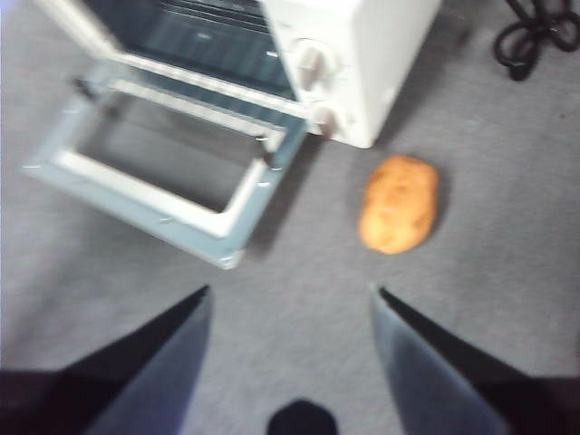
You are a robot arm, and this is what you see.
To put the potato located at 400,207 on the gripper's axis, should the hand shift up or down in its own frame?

Down

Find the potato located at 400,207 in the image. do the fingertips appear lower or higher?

Lower

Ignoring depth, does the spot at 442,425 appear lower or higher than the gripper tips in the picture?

Lower

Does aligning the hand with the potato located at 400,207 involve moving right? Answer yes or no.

Yes

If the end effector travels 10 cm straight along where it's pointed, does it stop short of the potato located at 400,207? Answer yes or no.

Yes

